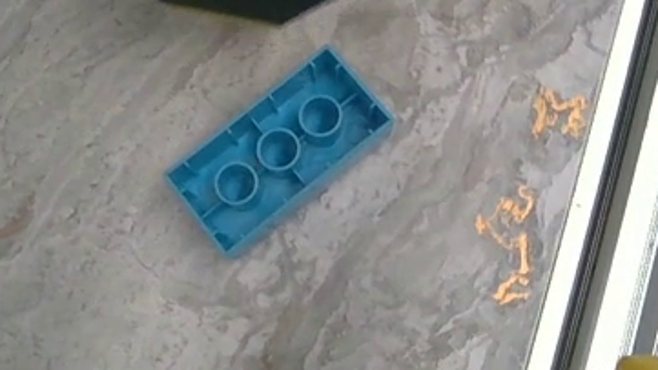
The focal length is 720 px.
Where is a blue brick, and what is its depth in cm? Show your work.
Position in the image: (276, 157)
Opposite edges: (197, 218), (365, 86)
Size in pixels = √((365 - 197)² + (218 - 86)²) = 214 px
Actual size ≈ 6.6 cm
Distance from the camera = focal length × actual size / size in pixels = 720 × 6.6 / 214 = 22.2 cm
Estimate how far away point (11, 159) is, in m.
0.244
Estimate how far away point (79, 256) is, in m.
0.234
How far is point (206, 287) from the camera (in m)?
0.227
